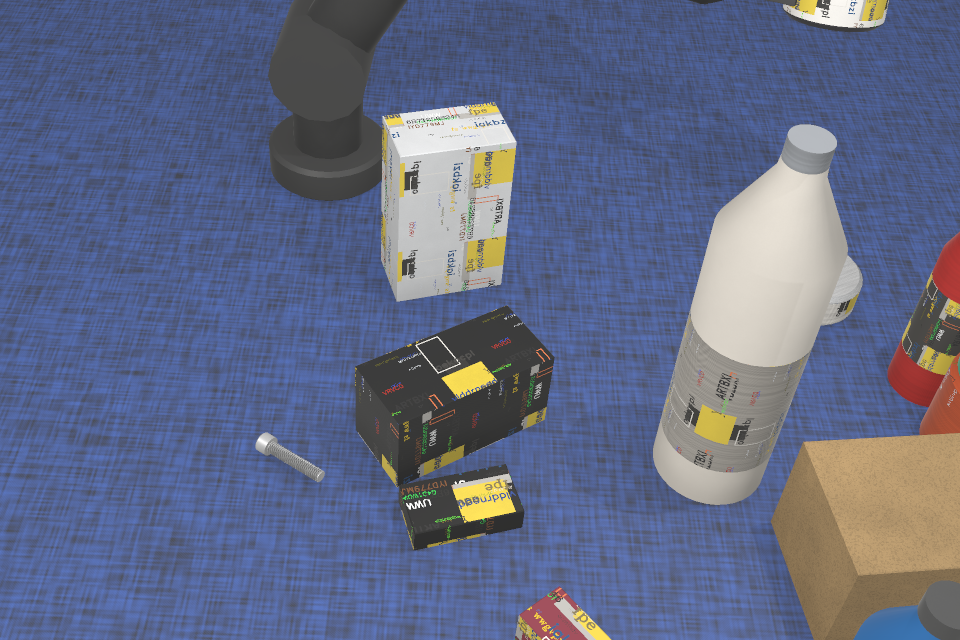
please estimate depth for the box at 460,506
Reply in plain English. It's 33.4 inches away.
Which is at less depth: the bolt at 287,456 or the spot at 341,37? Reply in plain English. the bolt at 287,456
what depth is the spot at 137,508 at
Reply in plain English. 33.6 inches from the camera.
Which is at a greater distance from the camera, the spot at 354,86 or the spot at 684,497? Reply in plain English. the spot at 354,86
